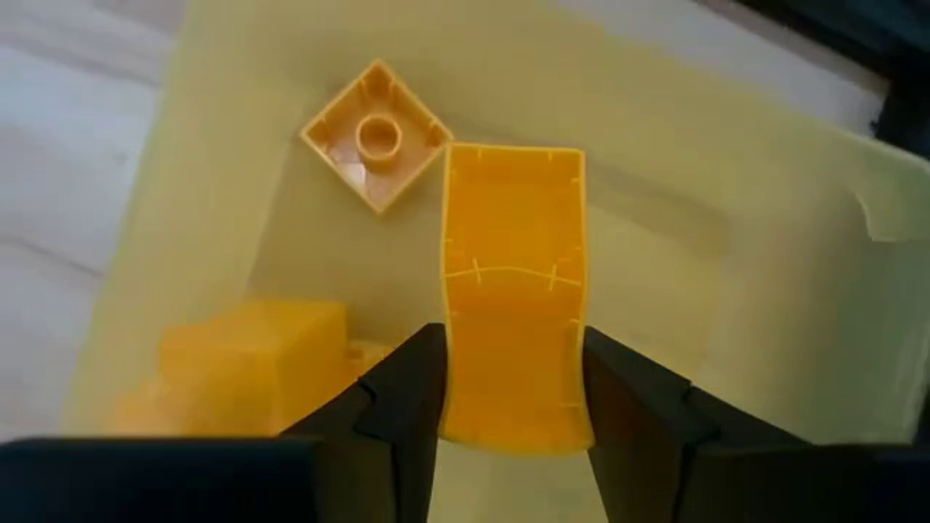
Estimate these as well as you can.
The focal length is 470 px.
Q: Planning a pinch grasp: is the yellow plastic building brick at pixel (x=375, y=135) narrower than the 7.1cm finger gap?
A: yes
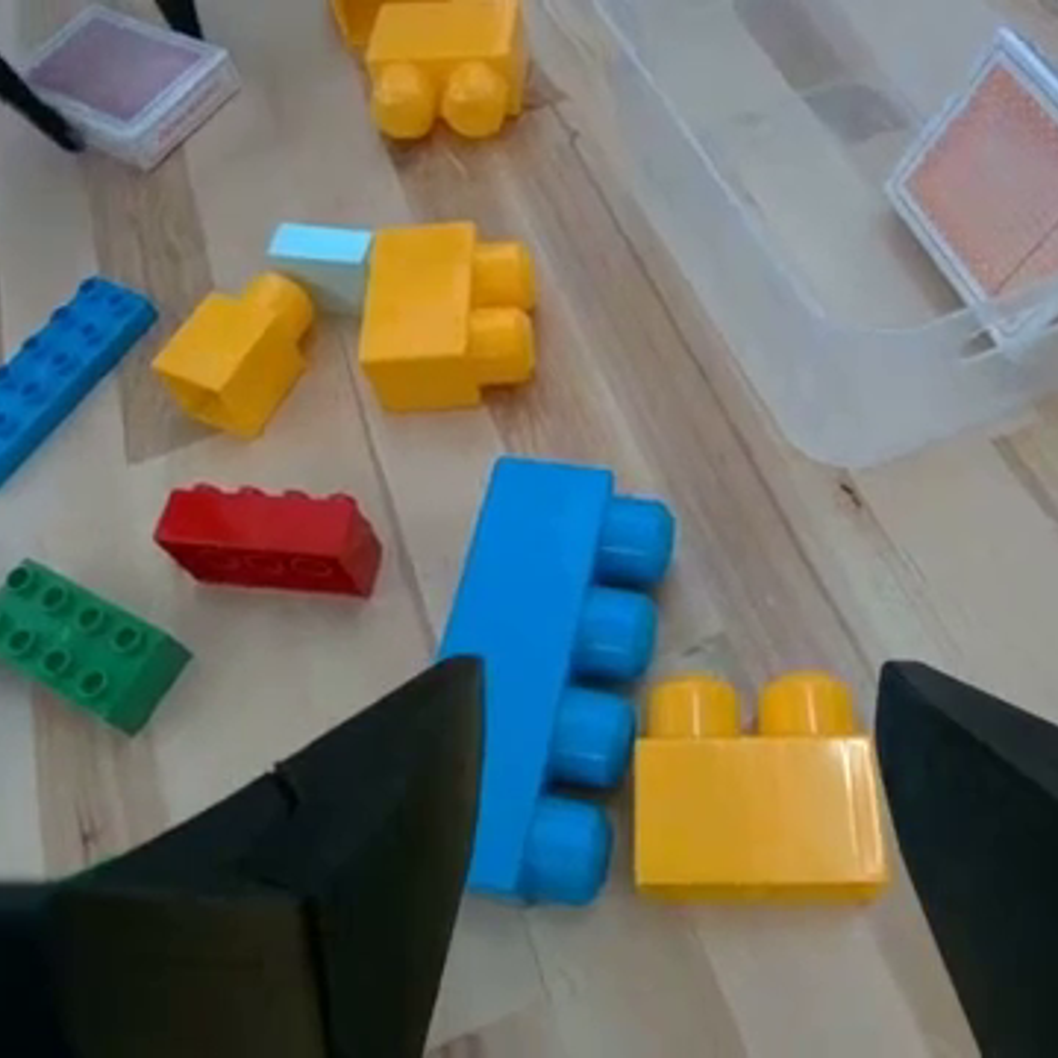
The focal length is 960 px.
Q: Planning a pinch grasp: is the yellow brick at pixel (x=230, y=362) narrower than the 2.9cm finger gap?
A: no
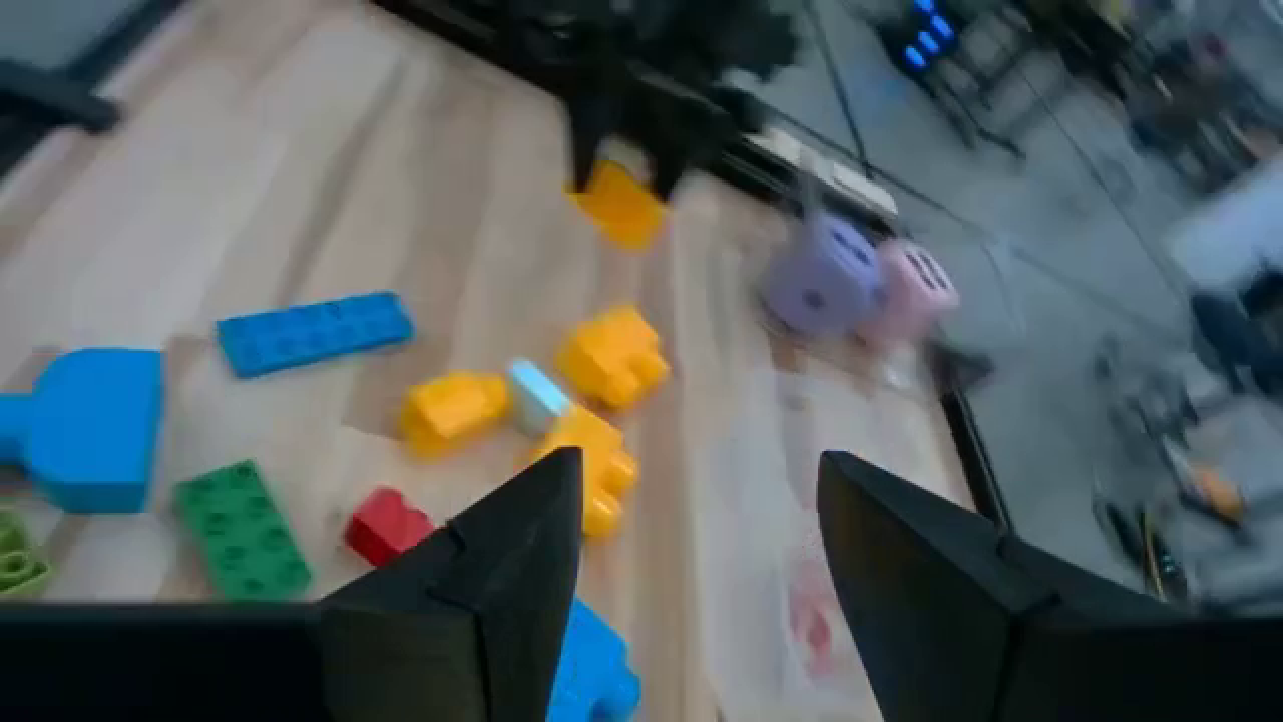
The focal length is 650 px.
Q: Planning a pinch grasp: is the blue brick at pixel (x=305, y=333) narrower than the 1cm finger gap?
A: no
